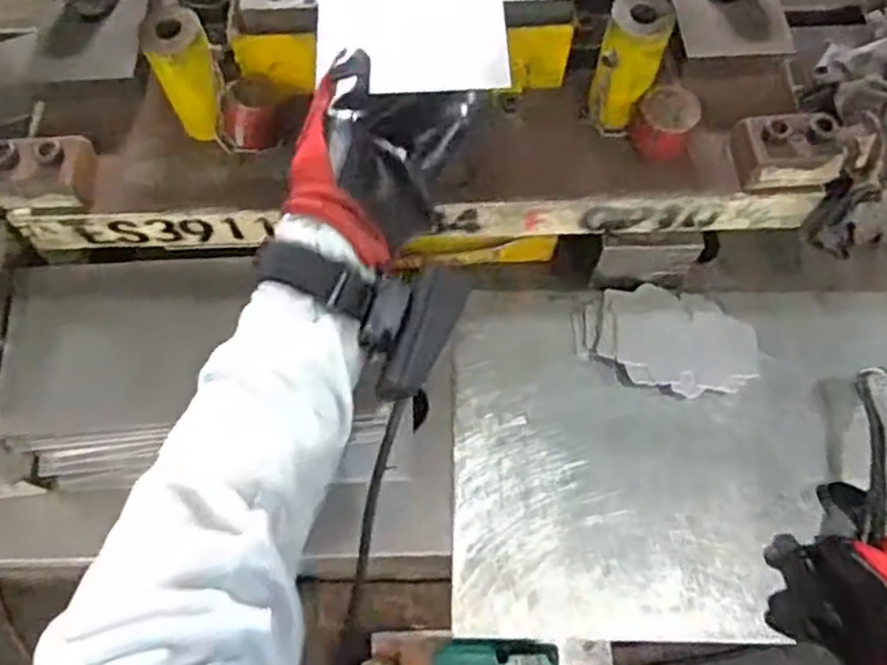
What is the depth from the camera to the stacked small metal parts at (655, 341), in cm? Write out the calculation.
Opposite edges: (575, 320), (761, 362)
Real span across the view ≈ 15.0 cm
Span in pixels = √((761 - 575)² + (362 - 320)²) = 191 px
Focal length ≈ 760 px
Depth = focal length · real span / span in pixels = 760 · 15.0 / 191 = 59.7 cm
